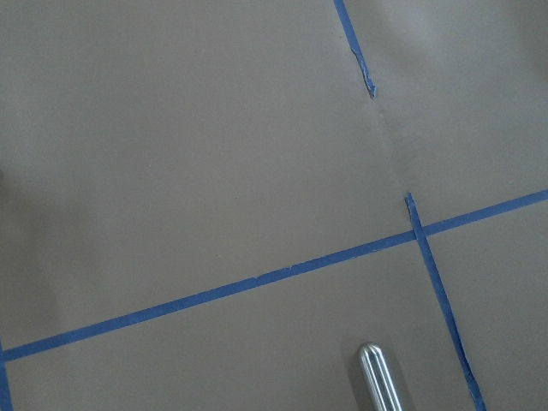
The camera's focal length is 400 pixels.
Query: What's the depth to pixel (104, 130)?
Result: About 15.3 inches.
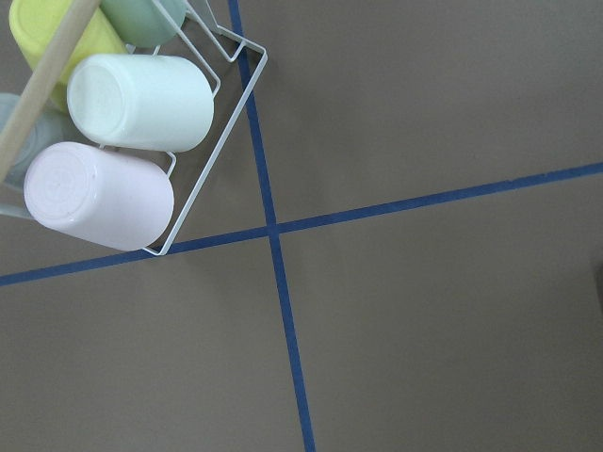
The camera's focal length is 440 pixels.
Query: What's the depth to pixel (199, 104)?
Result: About 13.2 inches.
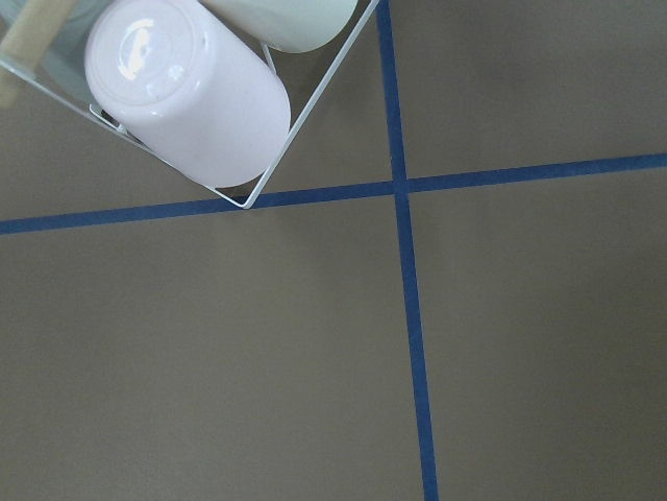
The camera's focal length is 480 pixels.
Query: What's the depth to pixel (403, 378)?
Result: About 13.6 inches.
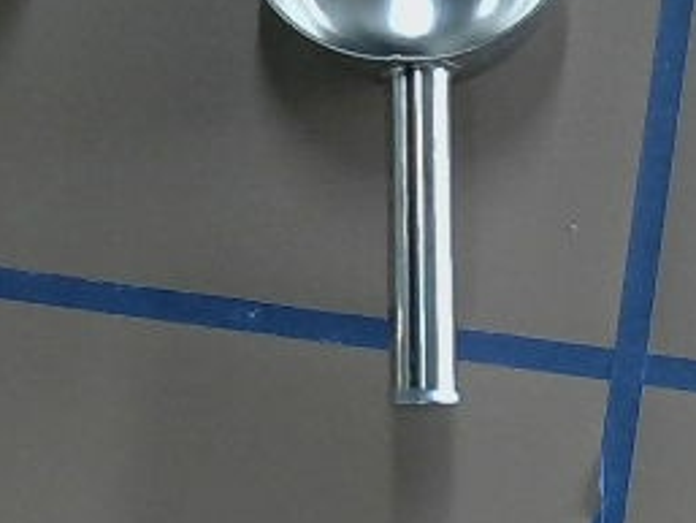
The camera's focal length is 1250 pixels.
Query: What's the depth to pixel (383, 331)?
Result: About 15.3 inches.
